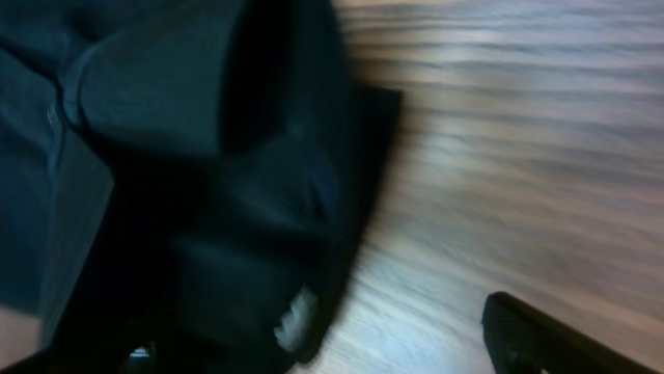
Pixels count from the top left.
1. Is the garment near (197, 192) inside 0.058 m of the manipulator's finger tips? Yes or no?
No
